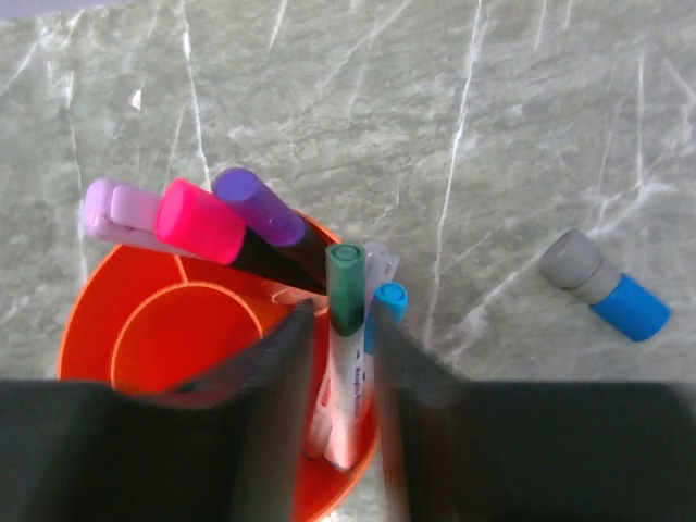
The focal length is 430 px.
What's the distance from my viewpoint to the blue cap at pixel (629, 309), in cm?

Depth: 23.0 centimetres.

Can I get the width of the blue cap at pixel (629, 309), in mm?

Something like 31 millimetres.

